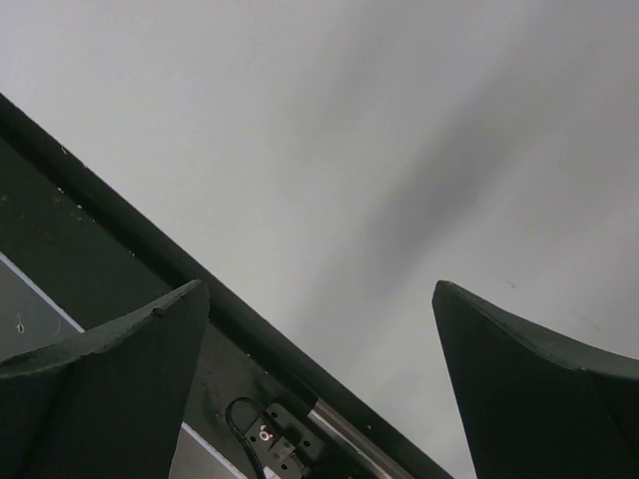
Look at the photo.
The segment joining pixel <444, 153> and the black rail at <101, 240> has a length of 34.6 cm.
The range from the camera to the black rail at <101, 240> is 40.2 cm.
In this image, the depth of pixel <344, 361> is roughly 35.0 cm.
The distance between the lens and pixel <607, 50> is 24.6 cm.
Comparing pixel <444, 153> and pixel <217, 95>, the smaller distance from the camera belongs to pixel <444, 153>.
